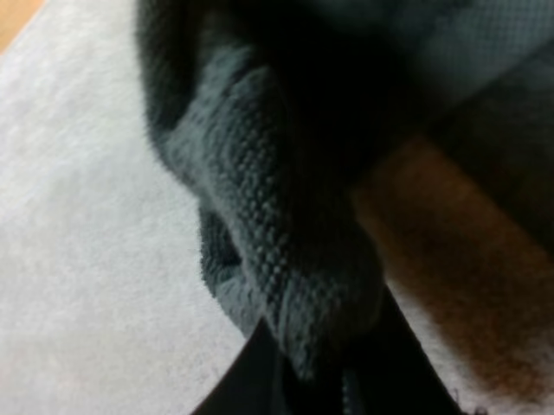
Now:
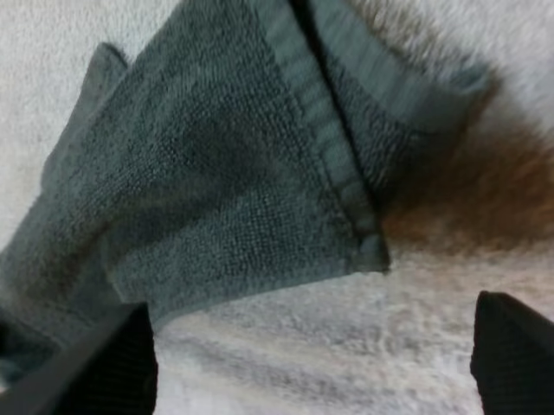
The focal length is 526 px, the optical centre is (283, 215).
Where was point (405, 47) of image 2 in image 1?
out of view
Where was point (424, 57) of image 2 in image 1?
out of view
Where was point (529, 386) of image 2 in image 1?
on the gripper
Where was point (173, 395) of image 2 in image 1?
out of view
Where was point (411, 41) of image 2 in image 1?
out of view
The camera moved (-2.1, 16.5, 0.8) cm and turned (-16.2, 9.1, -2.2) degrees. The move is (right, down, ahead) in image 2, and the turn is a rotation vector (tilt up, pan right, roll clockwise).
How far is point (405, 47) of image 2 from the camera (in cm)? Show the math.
In image 1: out of view, so can't triangulate
Estimated depth ~ 18.4 cm
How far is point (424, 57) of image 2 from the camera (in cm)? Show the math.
In image 1: out of view, so can't triangulate
Estimated depth ~ 18.1 cm
